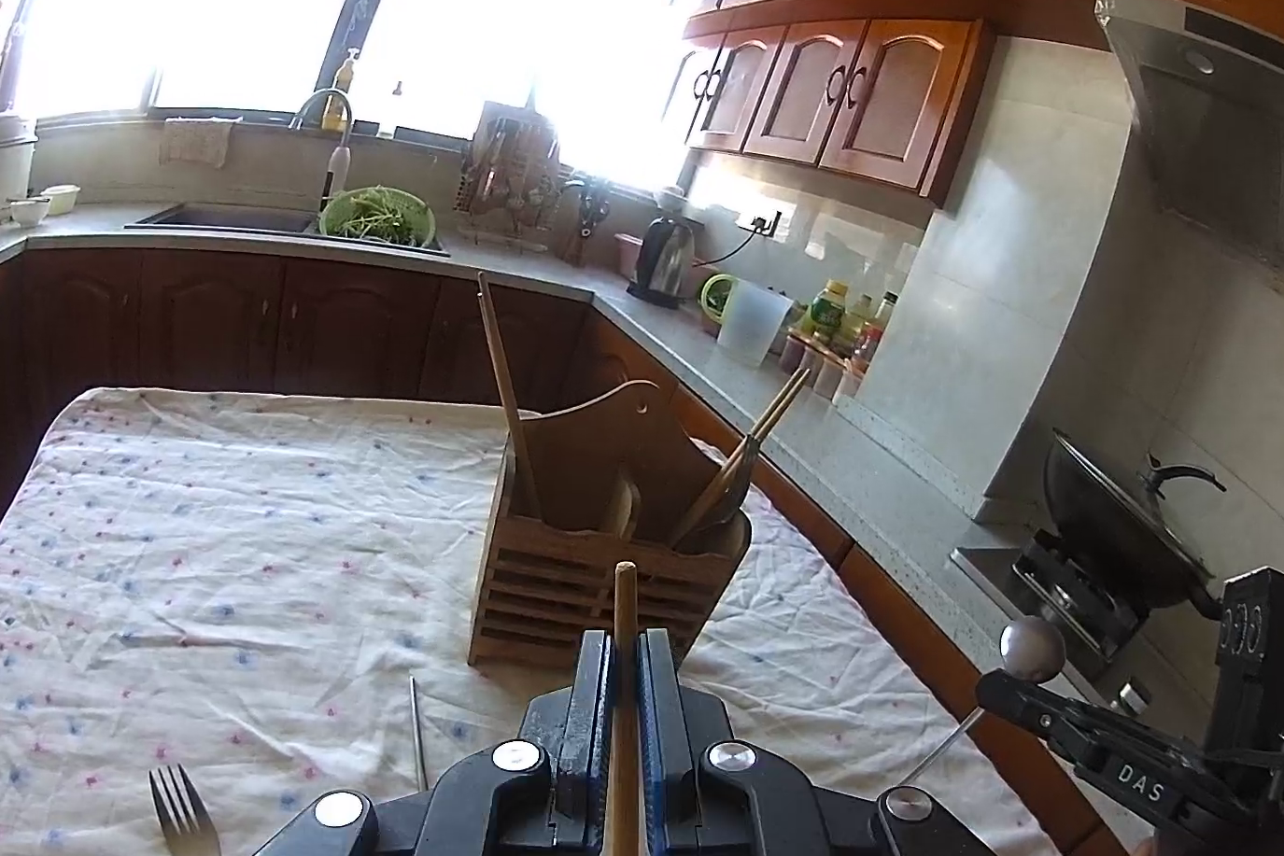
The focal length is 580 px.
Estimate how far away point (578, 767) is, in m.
0.073
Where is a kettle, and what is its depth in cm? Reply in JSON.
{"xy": [664, 259], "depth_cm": 140.1}
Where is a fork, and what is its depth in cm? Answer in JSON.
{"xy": [187, 828], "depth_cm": 18.3}
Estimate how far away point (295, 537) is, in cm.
38.6
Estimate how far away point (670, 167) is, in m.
1.897
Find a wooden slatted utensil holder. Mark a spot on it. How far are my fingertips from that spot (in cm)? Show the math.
Where the fingertips would meet: pixel (616, 650), depth ≈ 13.1 cm
Wooden slatted utensil holder: pixel (544, 588), depth ≈ 33.0 cm
Ahead = object depth − fingertip depth = 33.0 − 13.1 = 19.9 cm
Right of the fingertips ≈ -4.2 cm
Down from the fingertips ≈ 1.7 cm
Straight-line distance = √(ahead² + right² + down²) = √(19.9² + (-4.2)² + 1.7²) = 20.4 cm
